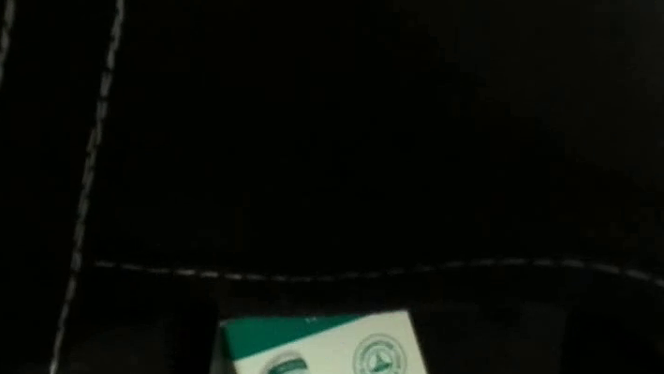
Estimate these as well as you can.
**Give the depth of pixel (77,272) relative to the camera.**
0.141 m

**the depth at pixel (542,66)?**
0.159 m

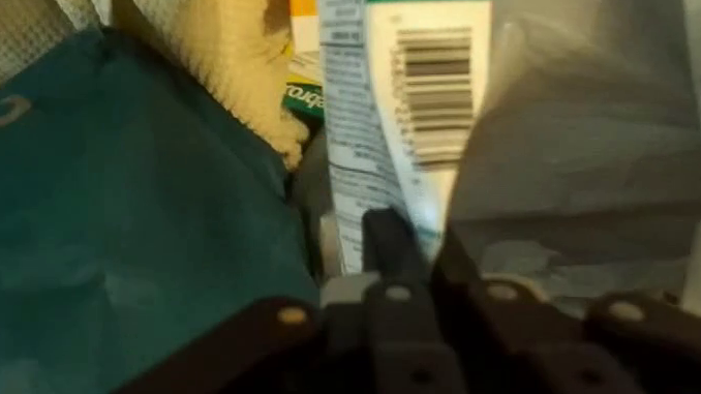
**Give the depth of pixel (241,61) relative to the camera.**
0.319 m

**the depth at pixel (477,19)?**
0.150 m

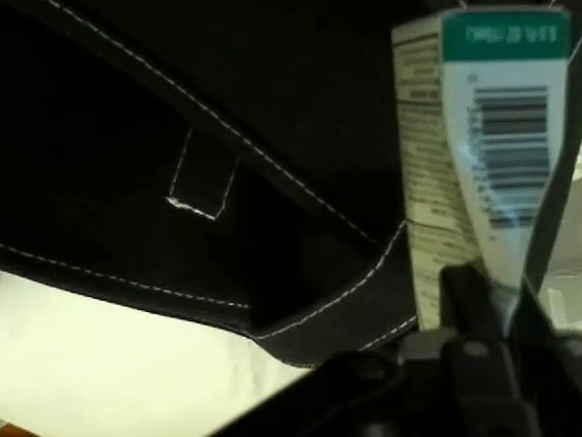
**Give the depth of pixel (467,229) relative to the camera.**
0.158 m

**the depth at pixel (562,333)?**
0.130 m

